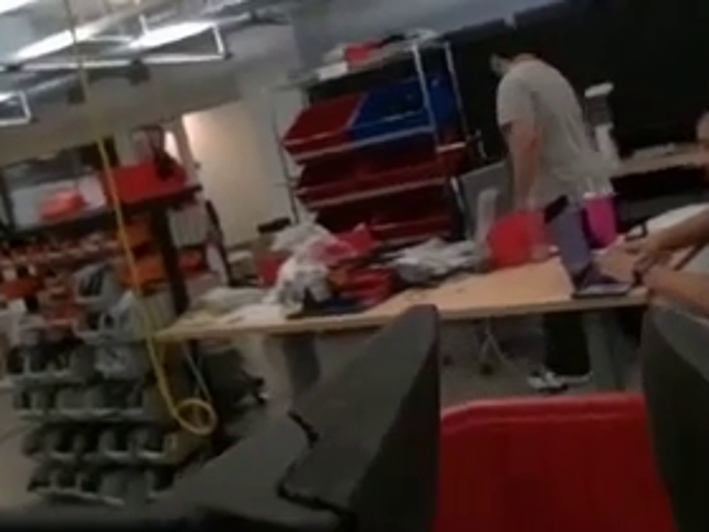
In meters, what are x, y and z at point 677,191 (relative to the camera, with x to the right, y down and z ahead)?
(1.620, -0.373, 3.933)

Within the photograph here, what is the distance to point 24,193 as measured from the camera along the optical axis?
3.187 metres

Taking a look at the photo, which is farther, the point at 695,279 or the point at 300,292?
the point at 300,292

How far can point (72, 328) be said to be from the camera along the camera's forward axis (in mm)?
3072

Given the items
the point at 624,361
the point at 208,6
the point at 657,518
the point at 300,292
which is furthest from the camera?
the point at 208,6

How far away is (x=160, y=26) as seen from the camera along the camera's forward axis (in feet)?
18.163

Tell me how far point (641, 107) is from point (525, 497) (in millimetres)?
4013

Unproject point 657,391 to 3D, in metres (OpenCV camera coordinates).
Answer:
(0.036, 0.015, 0.096)

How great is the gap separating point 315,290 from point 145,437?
34.60 inches

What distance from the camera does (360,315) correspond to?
2.392 meters

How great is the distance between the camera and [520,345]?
3766 mm

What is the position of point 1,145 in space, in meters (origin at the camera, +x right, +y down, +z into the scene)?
(-2.337, -0.819, 5.806)

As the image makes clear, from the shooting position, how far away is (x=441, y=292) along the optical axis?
2.429m

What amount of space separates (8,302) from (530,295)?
2132 mm

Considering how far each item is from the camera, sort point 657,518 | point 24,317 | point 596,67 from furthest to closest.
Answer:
1. point 596,67
2. point 24,317
3. point 657,518

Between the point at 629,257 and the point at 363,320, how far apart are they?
76.2 centimetres

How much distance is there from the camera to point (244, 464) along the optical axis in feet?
0.222

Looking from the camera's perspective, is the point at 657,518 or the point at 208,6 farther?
the point at 208,6

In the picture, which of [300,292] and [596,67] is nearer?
[300,292]

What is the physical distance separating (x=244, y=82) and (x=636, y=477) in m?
5.357

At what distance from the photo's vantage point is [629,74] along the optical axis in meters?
4.234

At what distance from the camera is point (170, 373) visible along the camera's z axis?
2956 millimetres

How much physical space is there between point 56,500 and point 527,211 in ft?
7.074
